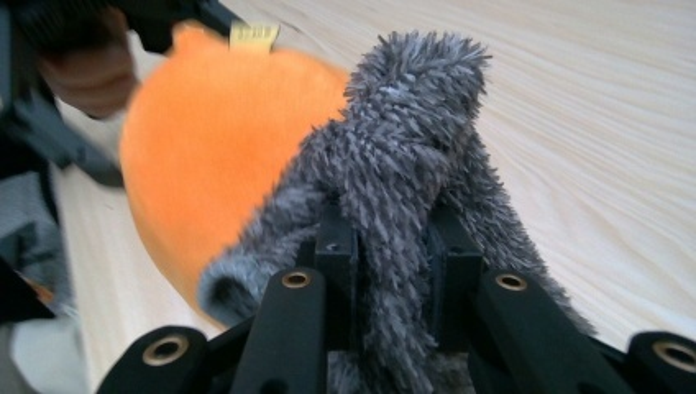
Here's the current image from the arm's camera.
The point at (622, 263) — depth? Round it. 17 cm
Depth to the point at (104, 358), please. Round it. 18 cm
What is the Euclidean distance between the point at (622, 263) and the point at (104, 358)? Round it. 26 cm
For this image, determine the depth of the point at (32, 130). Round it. 13 cm
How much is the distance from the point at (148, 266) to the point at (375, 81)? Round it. 19 cm
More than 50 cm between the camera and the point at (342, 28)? No
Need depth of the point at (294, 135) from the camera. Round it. 11 cm
